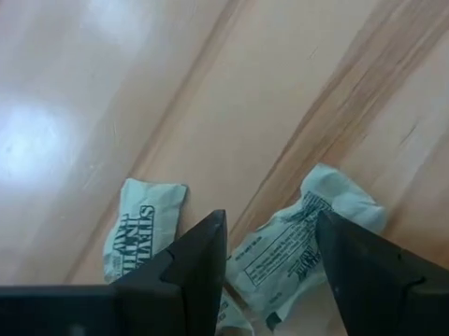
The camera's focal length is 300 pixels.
### Estimate the straight-line distance from the gripper tips to the white packet at pixel (x=274, y=269). Tell me briefly.
1.6 centimeters in a straight line.

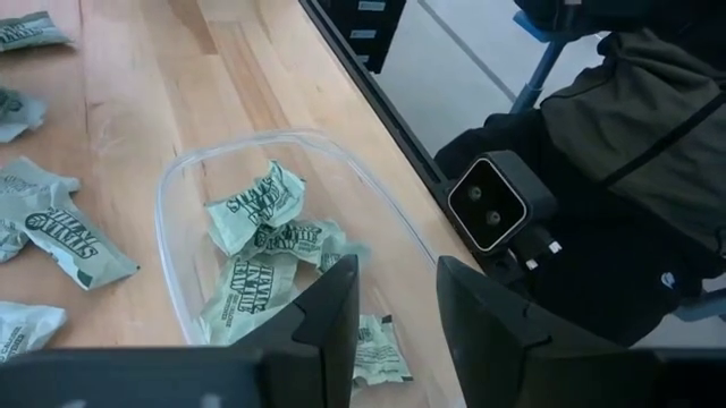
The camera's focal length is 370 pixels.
### Estimate the straight-line distance from the gripper tips to the rectangular packet at pixel (x=41, y=210). Tell me briefly.
16.2 centimeters in a straight line.

